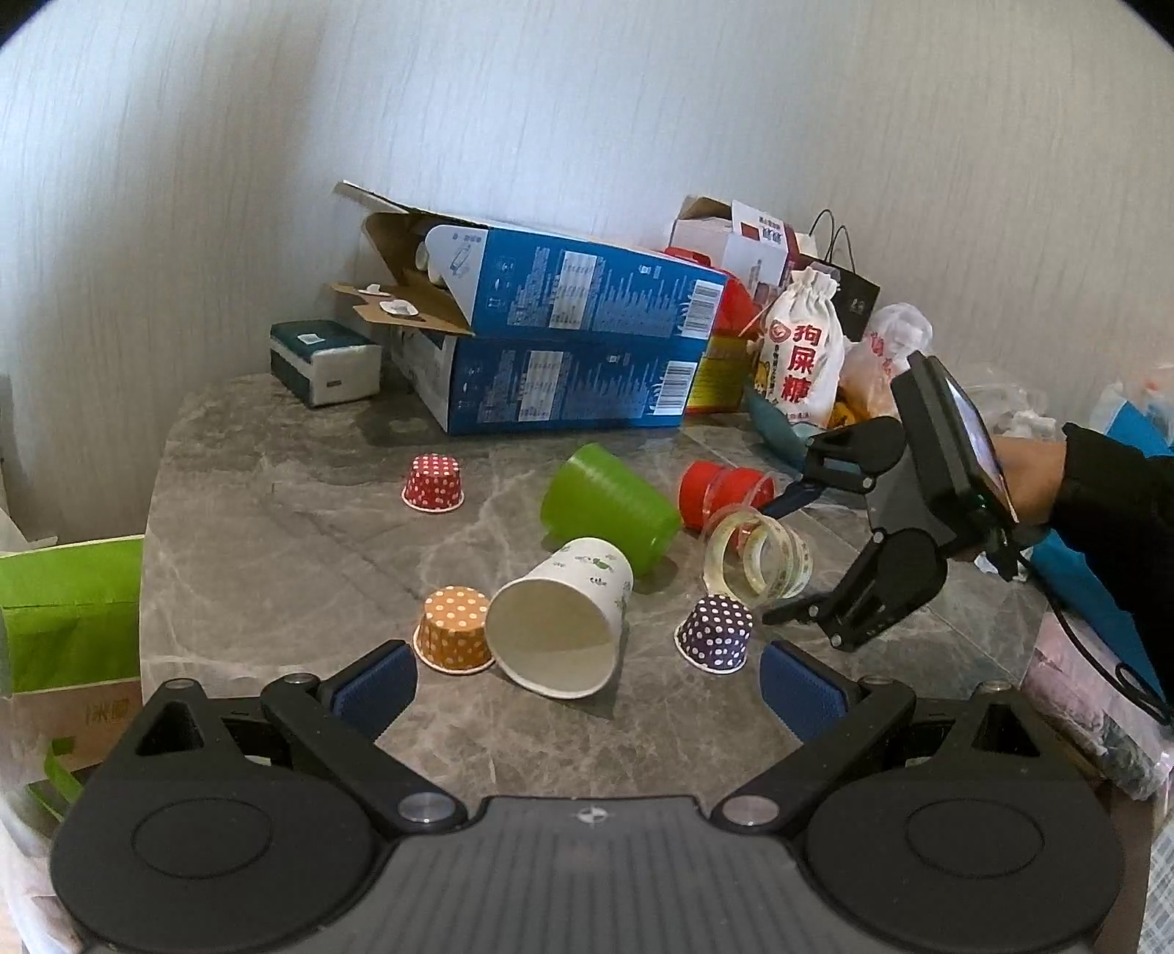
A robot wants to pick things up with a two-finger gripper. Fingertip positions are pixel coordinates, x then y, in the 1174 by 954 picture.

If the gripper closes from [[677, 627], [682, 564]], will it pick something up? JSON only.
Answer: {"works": false, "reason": "finger_hits_object"}

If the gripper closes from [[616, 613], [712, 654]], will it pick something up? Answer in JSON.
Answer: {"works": false, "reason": "finger_hits_object"}

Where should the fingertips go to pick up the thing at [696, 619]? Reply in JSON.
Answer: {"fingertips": [[666, 620], [757, 663]]}

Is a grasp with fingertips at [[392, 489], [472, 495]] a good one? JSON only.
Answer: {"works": true}

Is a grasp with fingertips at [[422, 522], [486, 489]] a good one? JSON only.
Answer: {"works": false, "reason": "slips"}

